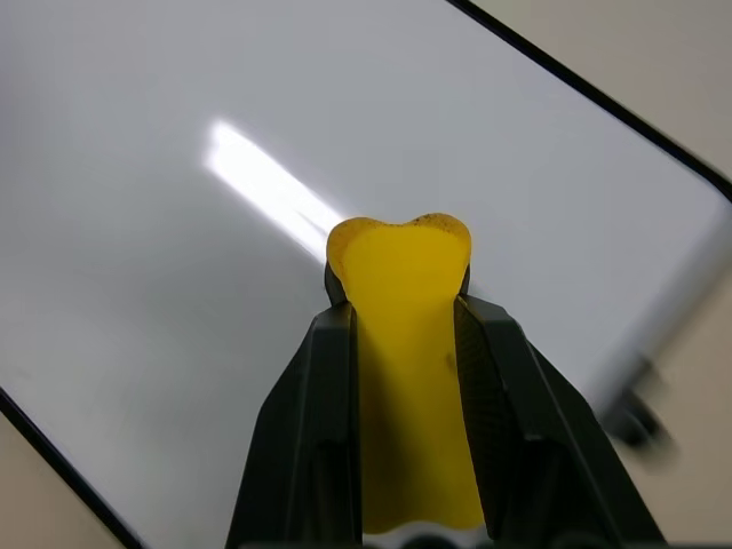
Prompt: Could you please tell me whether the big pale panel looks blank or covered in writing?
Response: The panel looks blank, with no writing visible on it.

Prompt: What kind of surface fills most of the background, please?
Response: A glossy, whitish flat panel

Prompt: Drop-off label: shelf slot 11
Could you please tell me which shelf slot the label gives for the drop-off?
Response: The label gives shelf slot 11.

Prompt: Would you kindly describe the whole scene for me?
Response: Two black gripper fingers reach in from the bottom, with a yellow piece between them that has dark marks along its top edge. Behind them is a smooth whitish panel with black edging and a bright streak of reflected light, set against a beige background. A blurry dark object is visible at the lower right.

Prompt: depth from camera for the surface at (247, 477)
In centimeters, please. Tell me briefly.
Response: Roughly 6.0 cm.

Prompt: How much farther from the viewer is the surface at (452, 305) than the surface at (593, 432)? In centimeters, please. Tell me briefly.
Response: 3.7 cm more distance.

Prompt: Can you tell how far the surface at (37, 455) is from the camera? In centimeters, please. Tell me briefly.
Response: About 14.5 cm from the camera.

